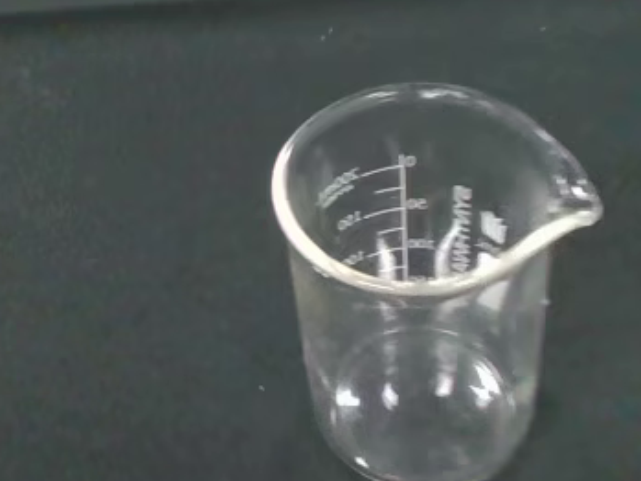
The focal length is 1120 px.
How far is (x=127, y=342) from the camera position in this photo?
35.5 cm

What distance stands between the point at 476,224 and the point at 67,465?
0.138 meters

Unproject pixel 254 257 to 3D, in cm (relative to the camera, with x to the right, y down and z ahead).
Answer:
(-2.2, 0.6, 37.6)

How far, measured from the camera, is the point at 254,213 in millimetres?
389

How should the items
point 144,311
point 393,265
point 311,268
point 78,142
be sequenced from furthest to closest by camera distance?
point 78,142, point 144,311, point 393,265, point 311,268

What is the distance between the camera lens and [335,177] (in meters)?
0.296

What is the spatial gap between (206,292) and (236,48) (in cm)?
12.5

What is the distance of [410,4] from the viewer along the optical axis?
46.0 centimetres

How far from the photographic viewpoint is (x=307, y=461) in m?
0.324

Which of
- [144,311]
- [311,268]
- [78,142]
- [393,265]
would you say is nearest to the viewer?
[311,268]

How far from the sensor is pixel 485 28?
447mm

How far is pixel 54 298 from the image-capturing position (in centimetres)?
36.9

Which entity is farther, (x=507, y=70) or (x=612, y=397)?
(x=507, y=70)

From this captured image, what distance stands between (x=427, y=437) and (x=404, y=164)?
0.073 m

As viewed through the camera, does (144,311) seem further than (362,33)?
No

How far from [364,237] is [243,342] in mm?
63

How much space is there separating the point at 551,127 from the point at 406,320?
0.175m

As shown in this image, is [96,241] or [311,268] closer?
[311,268]

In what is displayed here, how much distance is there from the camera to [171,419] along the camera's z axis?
33.5 cm

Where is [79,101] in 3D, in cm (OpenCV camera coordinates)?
(-9.4, -5.4, 43.4)

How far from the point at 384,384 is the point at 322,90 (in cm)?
17.6

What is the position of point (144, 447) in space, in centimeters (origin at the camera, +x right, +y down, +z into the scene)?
(-5.2, 6.1, 33.0)

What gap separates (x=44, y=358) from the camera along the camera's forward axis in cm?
35.3
